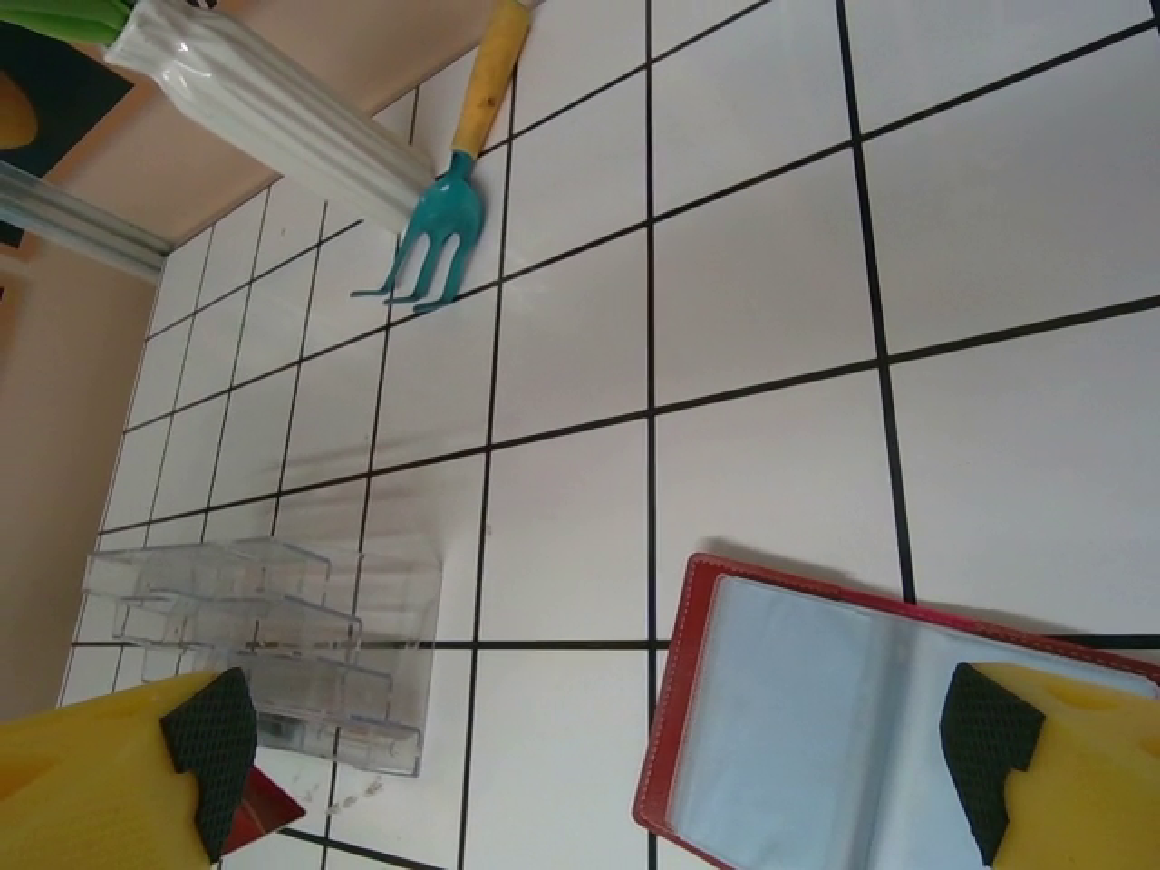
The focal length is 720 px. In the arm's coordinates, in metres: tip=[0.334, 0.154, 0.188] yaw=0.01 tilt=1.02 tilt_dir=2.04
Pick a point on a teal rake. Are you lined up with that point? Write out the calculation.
Teal rake: at (432, 227)
Going straight down, the gripper lands at: (921, 724)
Error right in the image: about -0.231 m
Error up in the image: about 0.299 m
Image right, in the arm's axes = (cos(yaw), sin(yaw)) = (cos(0.01), sin(0.01)) = (1.000, 0.010)
Image up, in the arm's axes = (-sin(yaw), cos(yaw)) = (-0.010, 1.000)
Move = error right * image right + error up * image up = -0.231 * (1.000, 0.010) + 0.299 * (-0.010, 1.000) = (-0.234, 0.297) m
New position = tip + move = (0.334, 0.154) + (-0.234, 0.297) = (0.100, 0.451) m
Length of the move = sqrt((-0.234)^2 + 0.297^2) = 0.378 m
Lined up (within 0.02 m)? 0.378 >= 0.02, so no
